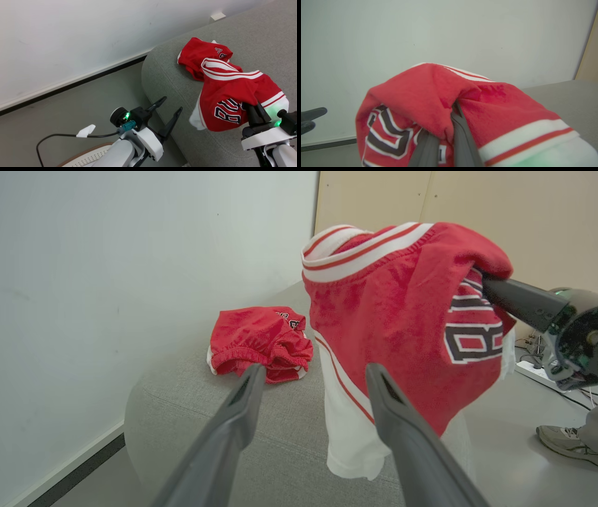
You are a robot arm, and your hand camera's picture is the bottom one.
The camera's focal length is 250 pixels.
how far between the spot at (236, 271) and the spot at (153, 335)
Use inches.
15.2in
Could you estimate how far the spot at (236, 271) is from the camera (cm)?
93.7cm
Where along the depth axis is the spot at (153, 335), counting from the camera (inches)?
26.7in
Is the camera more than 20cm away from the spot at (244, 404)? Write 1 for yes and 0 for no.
0
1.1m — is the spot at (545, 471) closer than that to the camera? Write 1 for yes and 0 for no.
1
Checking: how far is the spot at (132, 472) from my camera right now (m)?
0.588m
